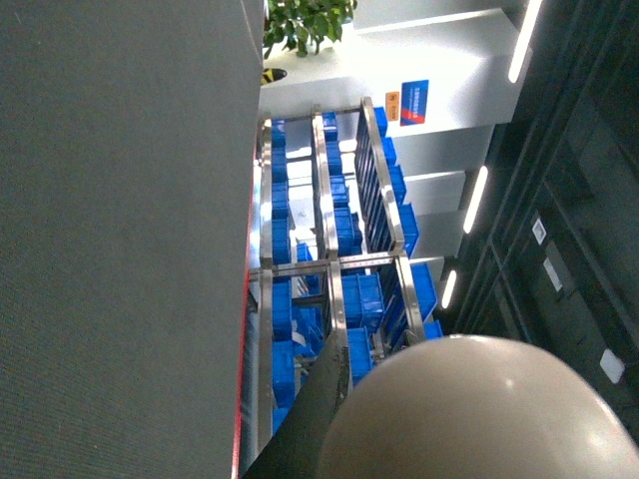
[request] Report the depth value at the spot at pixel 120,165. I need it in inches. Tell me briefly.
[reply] It's roughly 13.7 inches from the lens.
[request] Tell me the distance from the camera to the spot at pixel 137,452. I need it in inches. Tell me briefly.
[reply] The depth is 12.3 inches.
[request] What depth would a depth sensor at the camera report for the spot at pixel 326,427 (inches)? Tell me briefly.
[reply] Estimated at 3.3 inches.
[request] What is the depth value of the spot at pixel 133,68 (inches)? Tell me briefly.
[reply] It's about 15.6 inches away.
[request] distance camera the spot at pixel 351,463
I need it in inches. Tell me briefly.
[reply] It's 2.9 inches away.
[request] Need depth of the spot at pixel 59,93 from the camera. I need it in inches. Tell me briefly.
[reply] It's 10.5 inches away.
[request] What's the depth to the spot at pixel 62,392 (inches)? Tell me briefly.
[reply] Somewhere near 9.7 inches.
